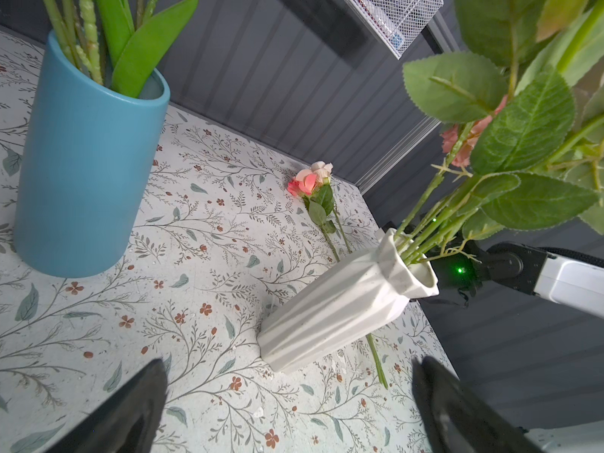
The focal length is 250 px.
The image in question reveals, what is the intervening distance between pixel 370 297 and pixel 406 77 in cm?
18.1

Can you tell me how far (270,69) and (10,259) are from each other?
1.860ft

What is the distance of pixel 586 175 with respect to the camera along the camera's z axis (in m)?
0.176

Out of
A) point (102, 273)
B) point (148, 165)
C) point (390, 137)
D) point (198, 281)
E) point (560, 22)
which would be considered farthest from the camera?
point (390, 137)

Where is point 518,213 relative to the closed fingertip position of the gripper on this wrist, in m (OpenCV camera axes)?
(0.135, -0.059, 0.065)

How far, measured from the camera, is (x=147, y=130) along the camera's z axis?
0.187 metres

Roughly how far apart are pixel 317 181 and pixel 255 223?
0.205 meters

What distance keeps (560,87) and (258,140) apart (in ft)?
2.293

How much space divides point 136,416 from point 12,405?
23.8 cm

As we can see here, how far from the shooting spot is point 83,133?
0.165 metres

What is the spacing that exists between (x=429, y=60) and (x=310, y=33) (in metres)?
0.541

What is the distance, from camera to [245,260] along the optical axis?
438mm

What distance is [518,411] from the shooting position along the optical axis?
63.0cm

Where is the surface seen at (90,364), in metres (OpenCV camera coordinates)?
(-0.207, 0.126, 0.239)

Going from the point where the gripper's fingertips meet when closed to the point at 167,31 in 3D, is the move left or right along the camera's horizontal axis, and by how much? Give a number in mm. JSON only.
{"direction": "left", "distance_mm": 86}

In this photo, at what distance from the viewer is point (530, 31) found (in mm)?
114

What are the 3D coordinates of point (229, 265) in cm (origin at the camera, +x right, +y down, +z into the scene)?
(-11.9, 5.9, 40.9)

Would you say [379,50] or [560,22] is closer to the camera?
[560,22]

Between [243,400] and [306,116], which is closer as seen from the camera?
[243,400]

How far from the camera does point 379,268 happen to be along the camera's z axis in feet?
0.833

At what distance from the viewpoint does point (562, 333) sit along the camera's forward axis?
0.593 m

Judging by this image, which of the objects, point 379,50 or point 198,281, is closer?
point 198,281

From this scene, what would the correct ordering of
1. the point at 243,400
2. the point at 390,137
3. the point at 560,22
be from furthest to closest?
the point at 390,137, the point at 243,400, the point at 560,22

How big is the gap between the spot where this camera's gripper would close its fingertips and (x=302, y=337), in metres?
0.228

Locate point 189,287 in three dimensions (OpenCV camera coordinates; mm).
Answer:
(-157, 79, 347)

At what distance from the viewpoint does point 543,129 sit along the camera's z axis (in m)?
0.130

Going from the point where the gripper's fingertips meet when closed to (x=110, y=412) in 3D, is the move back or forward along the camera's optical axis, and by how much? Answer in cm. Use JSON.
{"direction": "back", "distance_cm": 2.9}
